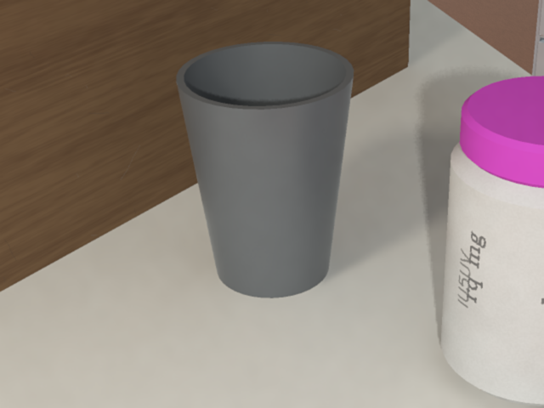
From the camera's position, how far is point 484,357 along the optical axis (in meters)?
0.368

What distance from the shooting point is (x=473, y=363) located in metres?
0.373

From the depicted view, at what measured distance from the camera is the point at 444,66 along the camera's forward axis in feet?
2.161

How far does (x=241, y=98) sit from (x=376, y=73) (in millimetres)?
200

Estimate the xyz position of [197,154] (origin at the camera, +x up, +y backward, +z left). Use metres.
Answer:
(0.020, -0.417, 0.030)

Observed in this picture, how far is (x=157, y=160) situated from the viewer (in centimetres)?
50.5

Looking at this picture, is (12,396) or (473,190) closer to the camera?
(473,190)

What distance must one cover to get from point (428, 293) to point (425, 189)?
9.1cm

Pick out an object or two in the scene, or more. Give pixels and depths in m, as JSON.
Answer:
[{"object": "cup", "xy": [268, 159], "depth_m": 0.400}]

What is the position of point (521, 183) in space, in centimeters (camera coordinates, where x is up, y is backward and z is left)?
(0.7, -33.3, -7.9)

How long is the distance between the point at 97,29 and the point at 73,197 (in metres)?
0.076

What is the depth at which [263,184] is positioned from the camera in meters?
0.407

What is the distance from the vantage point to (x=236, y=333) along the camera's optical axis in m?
0.420

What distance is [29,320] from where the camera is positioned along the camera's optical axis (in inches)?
17.05

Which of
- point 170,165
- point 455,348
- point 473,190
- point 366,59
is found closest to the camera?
point 473,190

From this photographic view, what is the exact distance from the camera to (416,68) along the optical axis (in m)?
0.658

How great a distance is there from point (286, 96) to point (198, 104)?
66mm

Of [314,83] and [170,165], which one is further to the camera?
[170,165]
